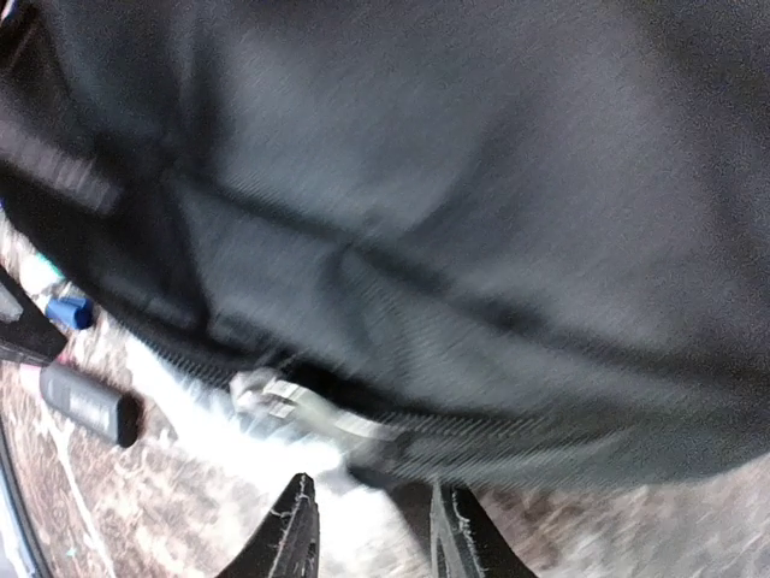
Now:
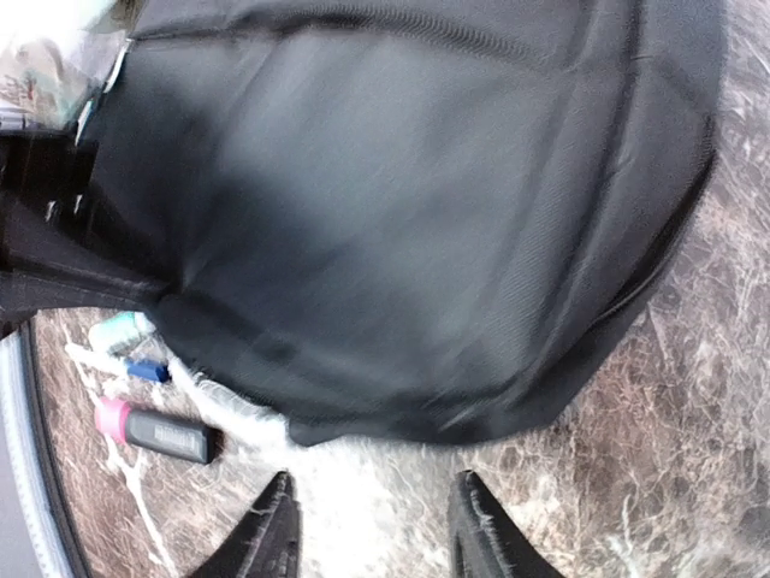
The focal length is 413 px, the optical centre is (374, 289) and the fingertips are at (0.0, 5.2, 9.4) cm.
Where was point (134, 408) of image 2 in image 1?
[53, 366]
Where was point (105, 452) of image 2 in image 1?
[39, 413]
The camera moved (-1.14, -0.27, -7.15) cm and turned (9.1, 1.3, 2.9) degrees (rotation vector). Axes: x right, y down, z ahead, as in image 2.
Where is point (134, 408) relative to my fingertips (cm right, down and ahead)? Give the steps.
In image 1: (53, 366)
Lens distortion: too large to triangulate
Estimated depth ≈ 21.9 cm
Right of the camera ≈ -14.9 cm
Down from the camera ≈ 7.4 cm
From the fingertips = (right, down, depth) - fingertips = (-14.9, 7.4, 21.9) - (0.0, 5.2, 9.4) = (-14.9, 2.2, 12.5) cm
Between the fingers? no
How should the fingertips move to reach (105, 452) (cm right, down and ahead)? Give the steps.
In image 1: (39, 413)
Lens distortion: too large to triangulate
Estimated depth ≈ 24.4 cm
Right of the camera ≈ -19.9 cm
Down from the camera ≈ 12.0 cm
From the fingertips = (right, down, depth) - fingertips = (-19.9, 12.0, 24.4) - (0.0, 5.2, 9.4) = (-19.9, 6.8, 15.0) cm
Between the fingers? no
